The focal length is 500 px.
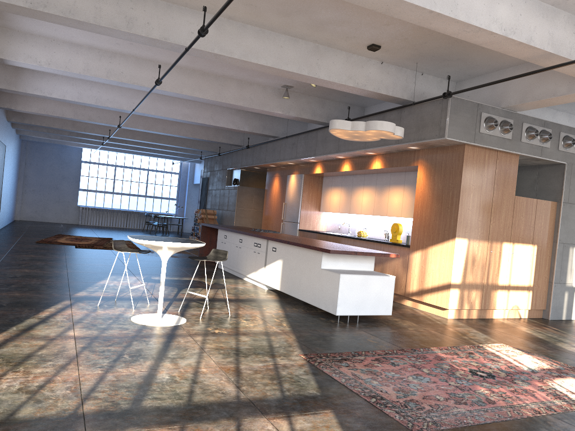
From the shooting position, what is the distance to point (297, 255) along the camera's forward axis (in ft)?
25.4

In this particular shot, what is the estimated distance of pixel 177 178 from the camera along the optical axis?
83.3 feet

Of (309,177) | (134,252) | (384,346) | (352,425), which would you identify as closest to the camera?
(352,425)

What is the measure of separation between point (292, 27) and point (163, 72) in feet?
11.3

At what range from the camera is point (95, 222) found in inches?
925

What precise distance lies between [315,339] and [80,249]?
9.12 m

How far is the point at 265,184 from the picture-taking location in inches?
584

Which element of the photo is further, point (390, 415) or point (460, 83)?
point (460, 83)

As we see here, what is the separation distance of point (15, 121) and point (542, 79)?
15224mm

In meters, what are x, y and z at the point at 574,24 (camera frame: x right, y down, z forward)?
(3.06, -2.33, 5.73)

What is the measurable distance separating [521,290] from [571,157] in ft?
8.12

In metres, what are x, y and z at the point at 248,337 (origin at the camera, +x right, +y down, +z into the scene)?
(-0.65, 1.21, 5.39)

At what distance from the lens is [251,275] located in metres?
9.41

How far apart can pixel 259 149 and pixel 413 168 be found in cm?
624

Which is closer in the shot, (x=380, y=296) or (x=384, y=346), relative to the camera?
(x=384, y=346)

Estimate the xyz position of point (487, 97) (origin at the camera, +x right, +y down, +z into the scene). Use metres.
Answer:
(2.89, -2.08, 8.05)

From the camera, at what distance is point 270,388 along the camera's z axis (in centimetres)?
389

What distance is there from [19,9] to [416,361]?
603cm

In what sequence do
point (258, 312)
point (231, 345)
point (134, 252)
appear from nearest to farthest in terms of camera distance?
point (231, 345) < point (134, 252) < point (258, 312)

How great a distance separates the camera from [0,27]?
26.6ft

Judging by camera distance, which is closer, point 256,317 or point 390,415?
point 390,415

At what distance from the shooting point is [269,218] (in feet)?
47.1

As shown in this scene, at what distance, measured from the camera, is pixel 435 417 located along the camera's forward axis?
3.59 m
